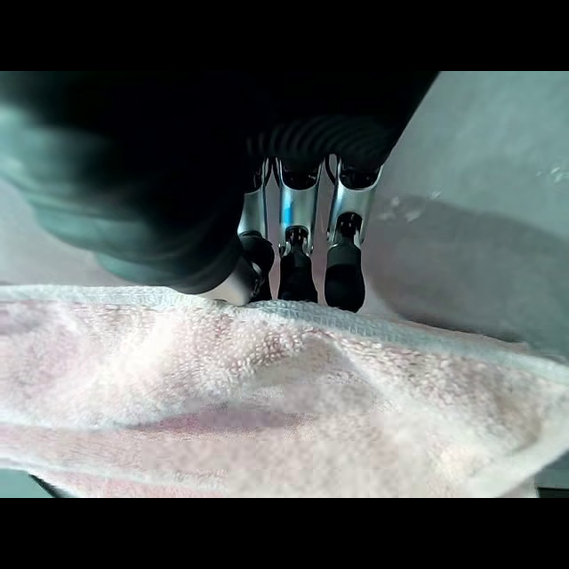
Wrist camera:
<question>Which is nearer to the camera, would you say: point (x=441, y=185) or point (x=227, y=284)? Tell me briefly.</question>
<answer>Point (x=227, y=284), I think.</answer>
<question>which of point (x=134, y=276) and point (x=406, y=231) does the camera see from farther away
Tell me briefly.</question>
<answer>The more distant is point (x=406, y=231).</answer>
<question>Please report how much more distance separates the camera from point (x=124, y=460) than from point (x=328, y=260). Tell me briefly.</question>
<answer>About 0.8 inches.</answer>
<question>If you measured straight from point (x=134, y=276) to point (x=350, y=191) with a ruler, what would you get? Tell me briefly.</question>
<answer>3.6 inches or so.</answer>
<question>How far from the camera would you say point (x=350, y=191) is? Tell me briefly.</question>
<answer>That's 4.6 inches.</answer>
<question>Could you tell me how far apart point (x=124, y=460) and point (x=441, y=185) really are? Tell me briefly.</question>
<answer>My estimate is 8.9 inches.</answer>
